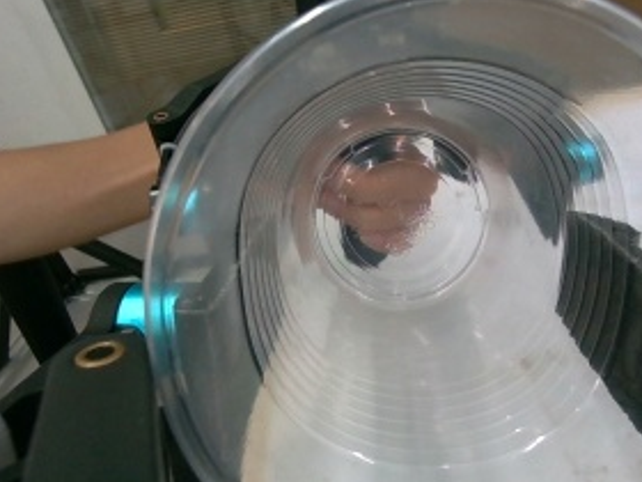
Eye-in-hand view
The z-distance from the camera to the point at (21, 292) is 522 mm.
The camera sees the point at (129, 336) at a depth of 73 mm.
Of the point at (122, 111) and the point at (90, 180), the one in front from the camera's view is the point at (90, 180).
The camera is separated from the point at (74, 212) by 356 mm.
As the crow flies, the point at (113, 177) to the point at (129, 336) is 300 mm.
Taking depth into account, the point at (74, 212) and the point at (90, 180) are 26 mm apart.
